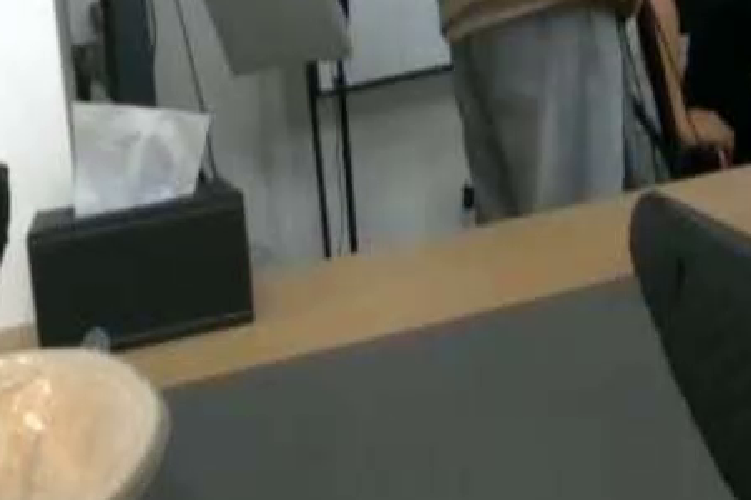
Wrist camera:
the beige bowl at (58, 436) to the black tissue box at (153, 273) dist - 28.1cm
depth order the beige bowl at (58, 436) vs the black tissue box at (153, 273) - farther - the black tissue box
